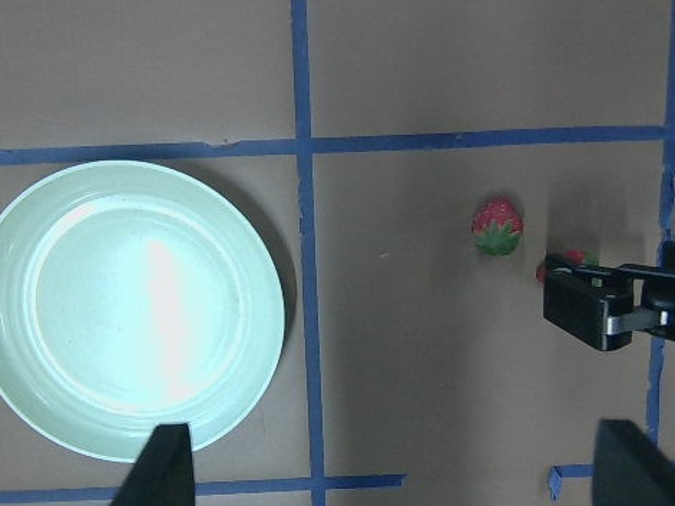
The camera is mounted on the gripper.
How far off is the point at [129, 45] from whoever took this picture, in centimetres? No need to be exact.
42cm

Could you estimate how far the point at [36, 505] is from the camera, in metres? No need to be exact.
0.47m

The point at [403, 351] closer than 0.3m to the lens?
No

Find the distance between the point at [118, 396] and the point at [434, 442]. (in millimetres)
222mm

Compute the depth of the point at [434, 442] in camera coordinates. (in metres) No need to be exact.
0.47m

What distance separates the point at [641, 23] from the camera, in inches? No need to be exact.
17in

